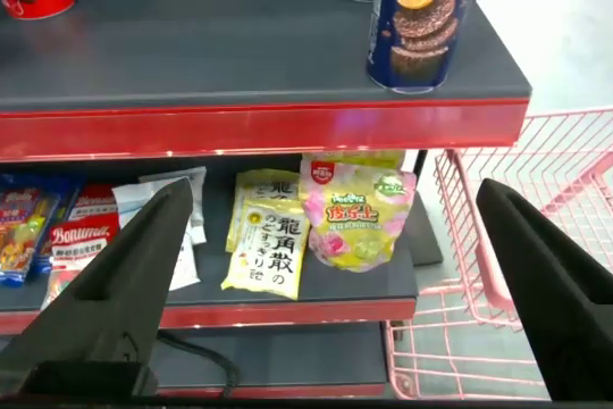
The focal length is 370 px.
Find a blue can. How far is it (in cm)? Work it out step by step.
Pixel: (414, 24)
Endpoints: (370, 46), (454, 46)
Size in the image = 454 - 370 = 84 px
Physical size: about 6.0 cm
Depth = focal length * physical size / size in the image = 370 * 6.0 / 84 = 26.4 cm
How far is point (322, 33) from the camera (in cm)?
35.2
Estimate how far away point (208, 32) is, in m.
0.361
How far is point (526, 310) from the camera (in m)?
0.098
